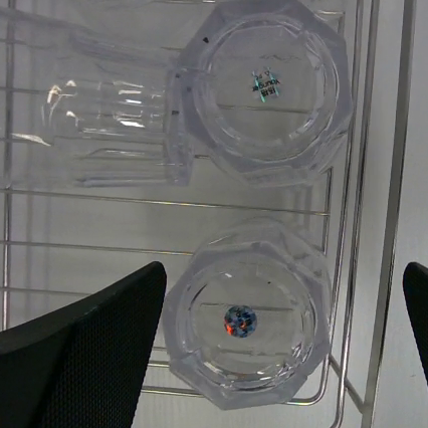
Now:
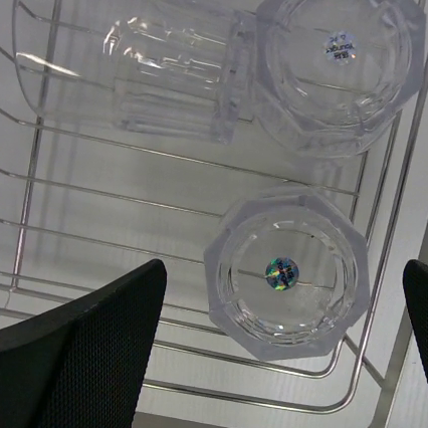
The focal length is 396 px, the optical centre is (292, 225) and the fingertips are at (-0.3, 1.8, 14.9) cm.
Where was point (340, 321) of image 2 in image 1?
[301, 365]
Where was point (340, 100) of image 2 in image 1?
[274, 136]
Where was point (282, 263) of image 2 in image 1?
[240, 311]
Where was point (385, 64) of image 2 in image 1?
[314, 93]
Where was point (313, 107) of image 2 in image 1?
[248, 146]
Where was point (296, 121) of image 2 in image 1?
[233, 164]
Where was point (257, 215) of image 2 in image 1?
[209, 266]
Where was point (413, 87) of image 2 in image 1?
[345, 111]
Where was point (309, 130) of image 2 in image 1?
[249, 170]
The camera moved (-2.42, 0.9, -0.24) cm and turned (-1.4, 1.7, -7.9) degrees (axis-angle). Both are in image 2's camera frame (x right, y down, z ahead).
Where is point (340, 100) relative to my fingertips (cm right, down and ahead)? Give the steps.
Same point in image 1: (274, 136)
Lens distortion: small
Without the rotation = (274, 136) rotated by (1.4, -1.7, 7.9) degrees = (275, 123)
Parallax in x = 275 - 340 = -65 px
Pixels from centre = 275 - 292 = -17 px
Depth = (focal length * move right - pixels from centre * move ahead) / parallax = (396 * (-2.42) - (-17) * (-0.24)) / (-65) = (-958.32 - 4.08) / (-65) = -962.4 / (-65) = 14.8 cm
Right of the camera = (x - centre x) * depth / focal length = (340 - 292) * 14.8 / 396 = 1.8 cm
Down from the camera = (y - centre y) * depth / focal length = (100 - 225) * 14.8 / 396 = -4.7 cm
Offset = (right, down, depth) - fingertips = (1.8, -4.7, 14.8) - (-0.3, 1.8, 14.9) = (2.1, -6.5, -0.1) cm
Is that point where the fingertips would close? no
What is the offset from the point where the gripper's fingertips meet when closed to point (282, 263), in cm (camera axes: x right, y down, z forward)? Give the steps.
Same point in image 1: (240, 311)
Lens distortion: small
Without the rotation = (240, 311) rotated by (1.4, -1.7, 7.9) degrees = (218, 293)
Parallax in x = 218 - 282 = -64 px
Pixels from centre = 218 - 292 = -74 px
Depth = (focal length * move right - pixels from centre * move ahead) / parallax = (396 * (-2.42) - (-74) * (-0.24)) / (-64) = (-958.32 - 17.76) / (-64) = -976.08 / (-64) = 15.3 cm
Right of the camera = (x - centre x) * depth / focal length = (282 - 292) * 15.3 / 396 = -0.4 cm
Down from the camera = (y - centre y) * depth / focal length = (263 - 225) * 15.3 / 396 = 1.5 cm
Offset = (right, down, depth) - fingertips = (-0.4, 1.5, 15.3) - (-0.3, 1.8, 14.9) = (-0.1, -0.3, 0.4) cm
Is that point where the fingertips would close? yes
